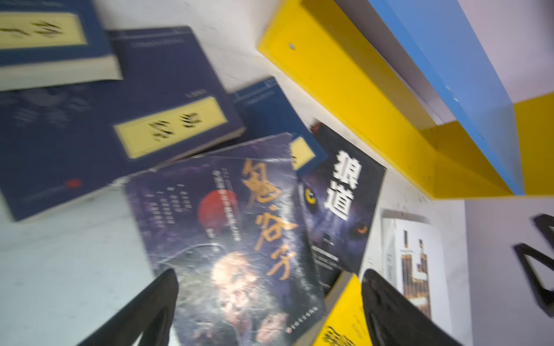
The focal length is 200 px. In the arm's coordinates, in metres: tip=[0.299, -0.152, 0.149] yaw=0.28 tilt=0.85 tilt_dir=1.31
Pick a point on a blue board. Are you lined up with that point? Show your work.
Blue board: at (430, 25)
Going straight down, the gripper lands at: (212, 252)
Gap right in the picture ≈ 0.195 m
Gap up in the picture ≈ 0.229 m
Picture right, in the arm's axes = (cos(yaw), sin(yaw)) = (cos(0.28), sin(0.28)) = (0.961, 0.276)
Picture up, in the arm's axes = (-sin(yaw), cos(yaw)) = (-0.276, 0.961)
Move = gap right × picture right + gap up × picture up = 0.195 × (0.961, 0.276) + 0.229 × (-0.276, 0.961) = (0.124, 0.274) m
Target = tip + move = (0.299, -0.152) + (0.124, 0.274) = (0.423, 0.122) m
Length of the move = √(0.124² + 0.274²) = 0.301 m
Lined up (within 0.02 m)? 0.301 ≥ 0.02, so no
